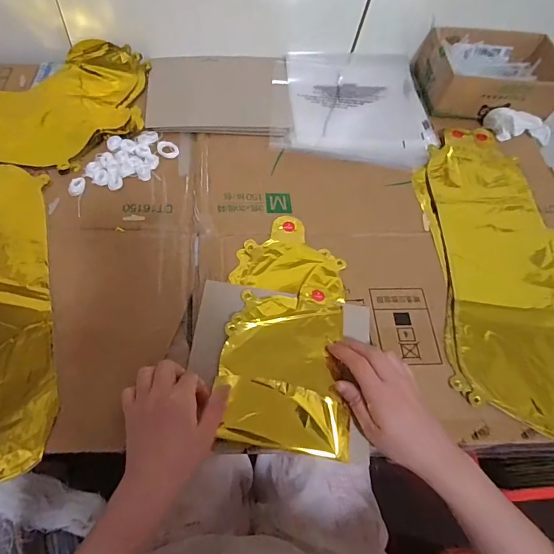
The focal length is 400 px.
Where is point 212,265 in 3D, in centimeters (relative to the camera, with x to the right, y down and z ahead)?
(-8.2, -1.5, 47.0)

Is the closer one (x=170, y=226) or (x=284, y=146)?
(x=170, y=226)

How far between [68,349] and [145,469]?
0.157 m

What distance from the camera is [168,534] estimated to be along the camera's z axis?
44.8 cm

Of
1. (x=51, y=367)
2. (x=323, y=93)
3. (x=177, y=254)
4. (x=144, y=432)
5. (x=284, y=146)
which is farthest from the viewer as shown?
(x=323, y=93)

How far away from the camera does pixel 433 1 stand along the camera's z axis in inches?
24.52

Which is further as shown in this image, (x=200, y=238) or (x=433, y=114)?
(x=433, y=114)

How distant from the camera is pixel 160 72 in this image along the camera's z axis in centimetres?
63.1

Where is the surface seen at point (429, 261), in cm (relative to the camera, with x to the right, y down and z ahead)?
(18.4, -2.2, 52.1)

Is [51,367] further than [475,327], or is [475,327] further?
[475,327]

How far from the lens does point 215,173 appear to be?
20.87 inches

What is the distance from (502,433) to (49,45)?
2.689ft

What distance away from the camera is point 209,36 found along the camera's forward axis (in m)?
0.622

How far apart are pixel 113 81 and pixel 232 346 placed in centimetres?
46.2

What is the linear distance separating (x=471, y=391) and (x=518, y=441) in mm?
62

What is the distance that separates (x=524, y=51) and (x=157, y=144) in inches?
23.66

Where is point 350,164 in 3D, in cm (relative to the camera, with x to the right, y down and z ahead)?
(10.0, -16.2, 57.7)

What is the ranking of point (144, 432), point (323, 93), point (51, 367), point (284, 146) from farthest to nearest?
1. point (323, 93)
2. point (284, 146)
3. point (51, 367)
4. point (144, 432)

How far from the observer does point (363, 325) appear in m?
0.470

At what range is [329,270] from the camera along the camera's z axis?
0.489m

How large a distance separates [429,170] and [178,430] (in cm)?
47.9

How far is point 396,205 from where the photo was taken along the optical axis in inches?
21.98

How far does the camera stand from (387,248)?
52.3cm
